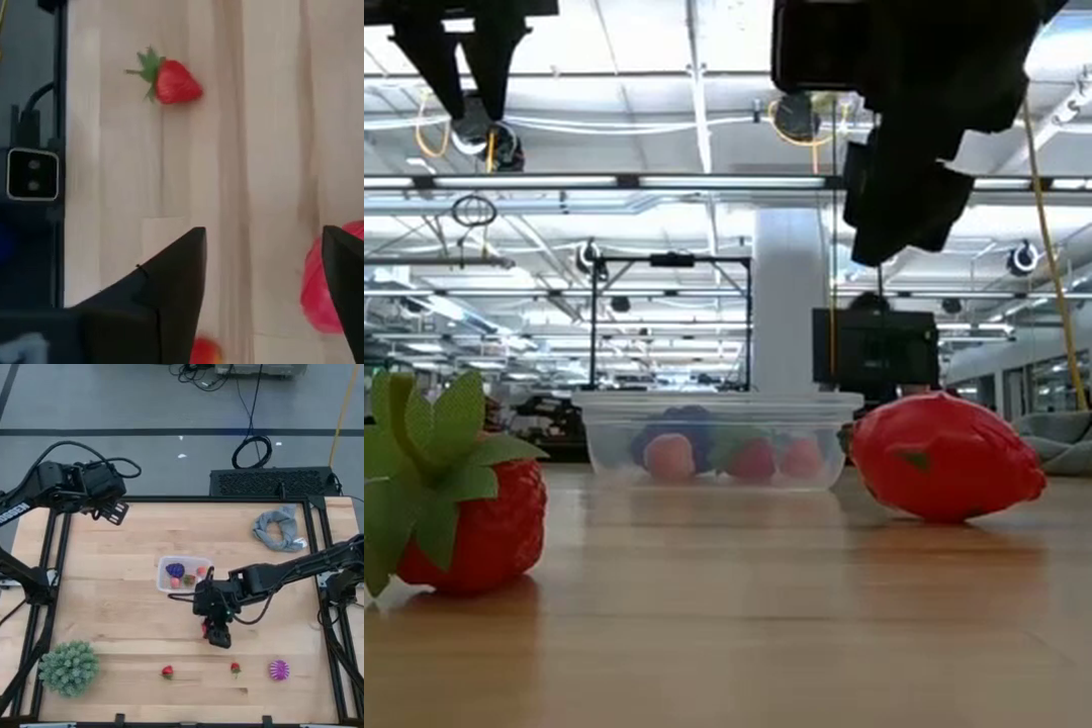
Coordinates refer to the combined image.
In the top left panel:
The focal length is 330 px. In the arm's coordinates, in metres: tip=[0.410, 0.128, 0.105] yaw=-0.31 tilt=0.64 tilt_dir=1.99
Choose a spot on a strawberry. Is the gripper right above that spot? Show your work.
Strawberry: pixel (317, 295)
Spot straight below the gripper: (326, 230)
Offset right in the picture ≈ 0.002 m
Offset up in the picture ≈ -0.031 m
Picture right, in the arm's axes = (cos(yaw), sin(yaw)) = (cos(-0.31), sin(-0.31)) = (0.952, -0.305)
Picture up, in the arm's axes = (-sin(yaw), cos(yaw)) = (0.305, 0.952)
Move = offset right · picture right + offset up · picture up = 0.002 · (0.952, -0.305) + (-0.031) · (0.305, 0.952) = (-0.008, -0.030) m
Goal = tip + move = (0.410, 0.128) + (-0.008, -0.030) = (0.402, 0.098) m
Length of the move = √((-0.008)² + (-0.030)²) = 0.031 m
Lined up (within 0.02 m)? 0.031 ≥ 0.02, so no
